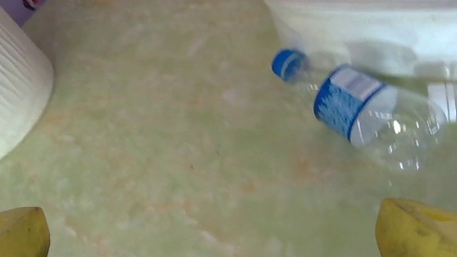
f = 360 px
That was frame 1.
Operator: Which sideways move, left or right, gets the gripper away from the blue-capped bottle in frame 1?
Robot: Left.
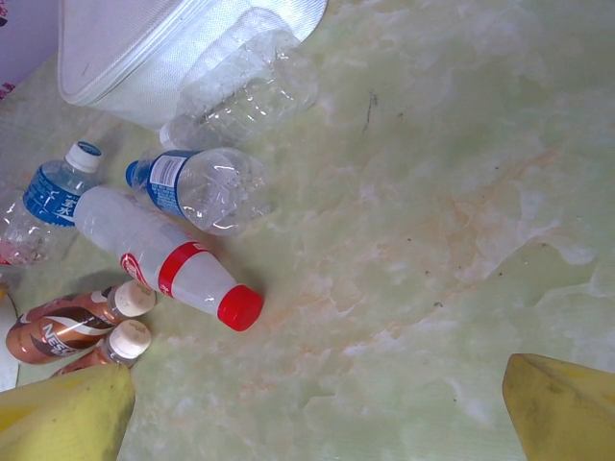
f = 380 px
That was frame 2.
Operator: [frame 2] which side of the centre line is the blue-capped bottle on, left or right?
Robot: Left.
